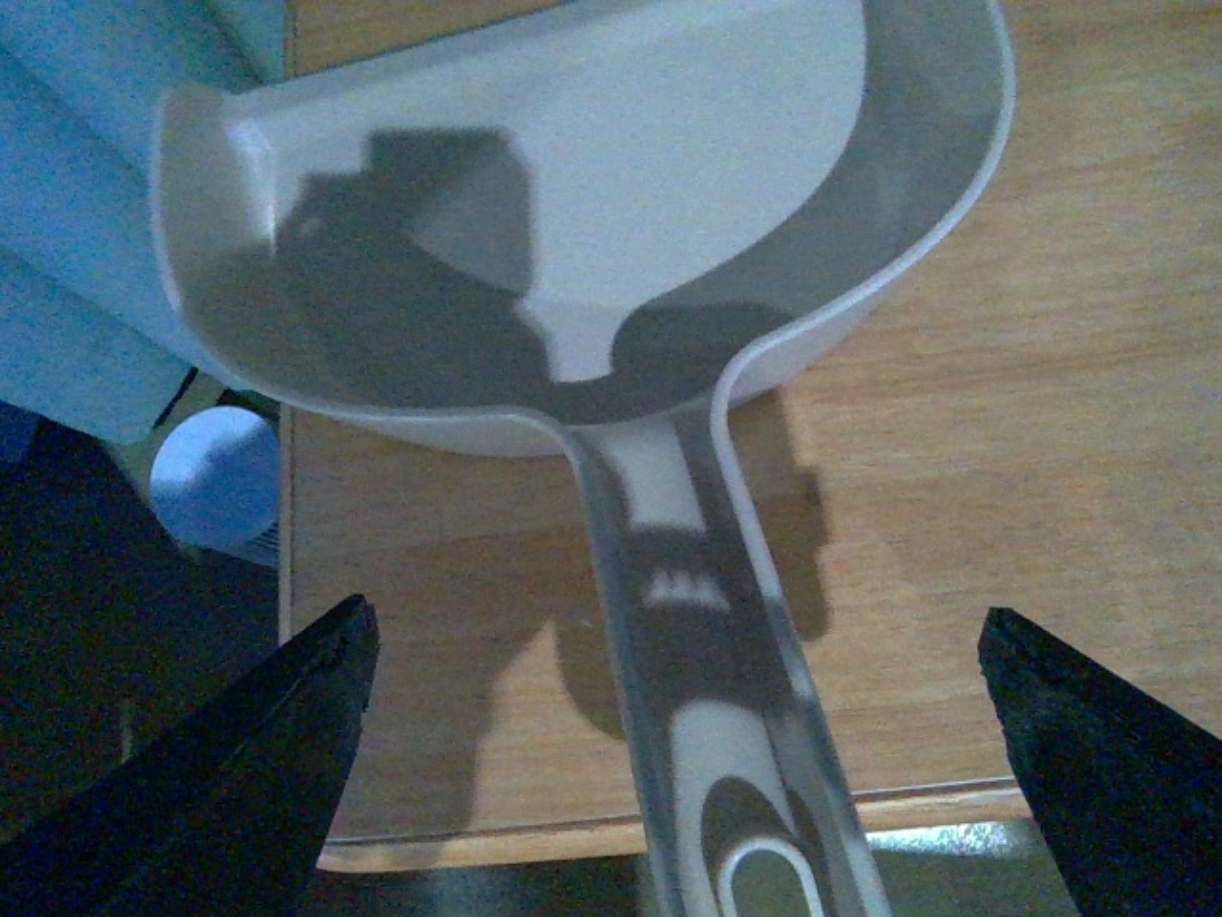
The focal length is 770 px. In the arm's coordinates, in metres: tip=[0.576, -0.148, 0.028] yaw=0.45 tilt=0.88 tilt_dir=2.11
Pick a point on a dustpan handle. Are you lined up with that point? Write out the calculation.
Dustpan handle: pixel (739, 782)
Spot straight below the gripper: (675, 654)
Offset right in the image ≈ 0.010 m
Offset up in the image ≈ -0.019 m
Image right, in the arm's axes = (cos(yaw), sin(yaw)) = (cos(0.45), sin(0.45)) = (0.900, 0.435)
Image up, in the arm's axes = (-sin(yaw), cos(yaw)) = (-0.435, 0.900)
Move = offset right * image right + offset up * image up = 0.010 * (0.900, 0.435) + (-0.019) * (-0.435, 0.900) = (0.017, -0.013) m
Target = tip + move = (0.576, -0.148) + (0.017, -0.013) = (0.593, -0.161) m
Length of the move = sqrt(0.017^2 + (-0.013)^2) = 0.021 m
Lined up (within 0.02 m)? 0.021 >= 0.02, so no
